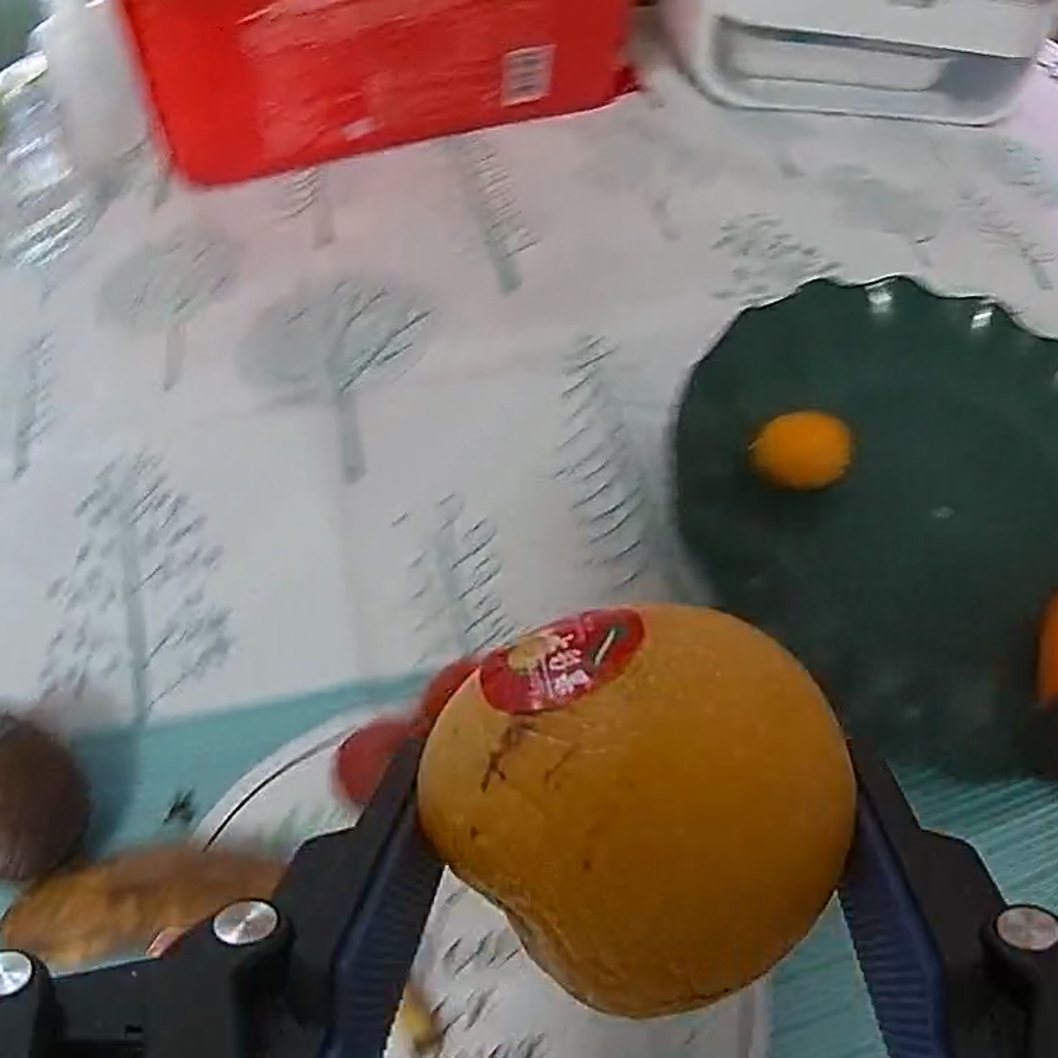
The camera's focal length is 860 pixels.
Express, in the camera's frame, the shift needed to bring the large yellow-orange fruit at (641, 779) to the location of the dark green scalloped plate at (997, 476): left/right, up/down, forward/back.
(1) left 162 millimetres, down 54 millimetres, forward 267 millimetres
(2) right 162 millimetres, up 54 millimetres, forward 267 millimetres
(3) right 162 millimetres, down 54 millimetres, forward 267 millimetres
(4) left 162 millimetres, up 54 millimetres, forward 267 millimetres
2

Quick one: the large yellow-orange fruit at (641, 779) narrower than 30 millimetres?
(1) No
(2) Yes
1

